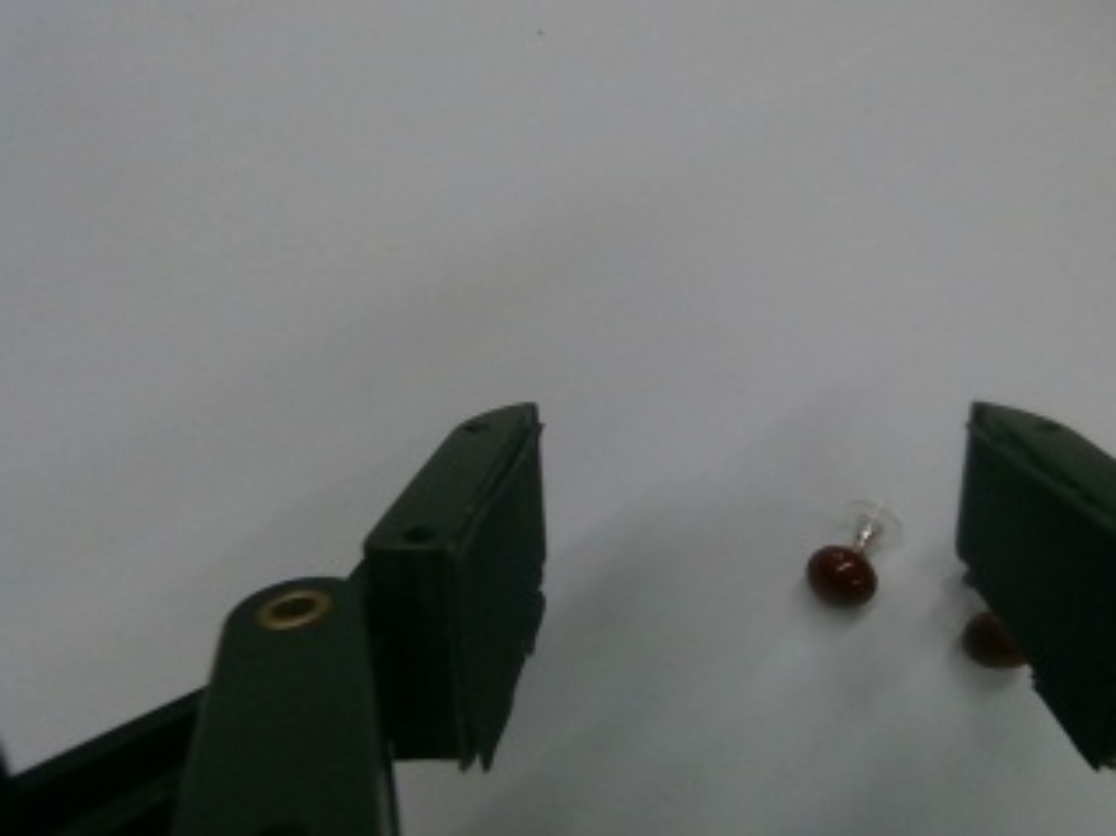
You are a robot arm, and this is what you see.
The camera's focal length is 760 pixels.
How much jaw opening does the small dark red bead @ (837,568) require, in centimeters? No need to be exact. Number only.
1
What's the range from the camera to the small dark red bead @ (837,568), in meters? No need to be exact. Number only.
0.13
